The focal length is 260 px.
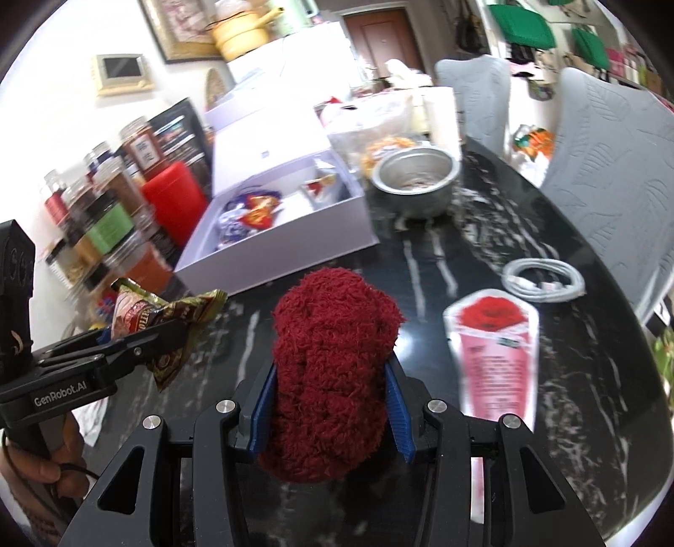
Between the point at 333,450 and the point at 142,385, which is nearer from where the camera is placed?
the point at 333,450

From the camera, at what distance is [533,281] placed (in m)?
0.172

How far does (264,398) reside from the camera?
0.270 ft

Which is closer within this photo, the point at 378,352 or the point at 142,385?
the point at 378,352

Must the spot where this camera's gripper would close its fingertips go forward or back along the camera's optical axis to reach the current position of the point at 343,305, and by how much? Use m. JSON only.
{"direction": "back", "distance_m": 0.023}

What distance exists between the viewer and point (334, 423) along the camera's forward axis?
0.082 meters

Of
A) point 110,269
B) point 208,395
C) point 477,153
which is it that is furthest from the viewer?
point 477,153

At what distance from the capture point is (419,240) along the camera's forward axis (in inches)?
9.89

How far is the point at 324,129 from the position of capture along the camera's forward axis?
405mm

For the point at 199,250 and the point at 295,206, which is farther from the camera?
the point at 295,206

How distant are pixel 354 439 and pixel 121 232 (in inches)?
14.94

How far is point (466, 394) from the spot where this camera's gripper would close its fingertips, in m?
0.088

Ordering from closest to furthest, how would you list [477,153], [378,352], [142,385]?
[378,352] < [142,385] < [477,153]

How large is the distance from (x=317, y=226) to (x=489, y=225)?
0.183m

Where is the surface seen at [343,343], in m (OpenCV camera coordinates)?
(0.004, 0.021, 0.094)

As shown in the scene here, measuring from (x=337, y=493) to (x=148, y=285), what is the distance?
0.356m

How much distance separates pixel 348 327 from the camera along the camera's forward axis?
0.098m

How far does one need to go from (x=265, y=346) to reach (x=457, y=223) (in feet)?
0.758

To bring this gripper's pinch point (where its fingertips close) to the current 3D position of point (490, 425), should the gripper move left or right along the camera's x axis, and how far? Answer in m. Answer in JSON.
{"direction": "right", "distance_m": 0.052}

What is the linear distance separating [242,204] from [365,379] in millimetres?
404

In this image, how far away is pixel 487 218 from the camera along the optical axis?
0.243 metres

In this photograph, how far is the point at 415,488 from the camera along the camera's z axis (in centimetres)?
10.9

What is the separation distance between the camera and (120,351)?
10.2 centimetres

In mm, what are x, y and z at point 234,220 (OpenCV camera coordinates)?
(-144, -99, 357)

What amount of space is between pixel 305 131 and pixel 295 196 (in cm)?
13.1

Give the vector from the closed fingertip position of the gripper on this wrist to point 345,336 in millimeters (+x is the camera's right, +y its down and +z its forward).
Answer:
(4, -18, -33)

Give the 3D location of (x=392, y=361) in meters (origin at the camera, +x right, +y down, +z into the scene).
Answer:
(0.025, 0.031, 0.102)
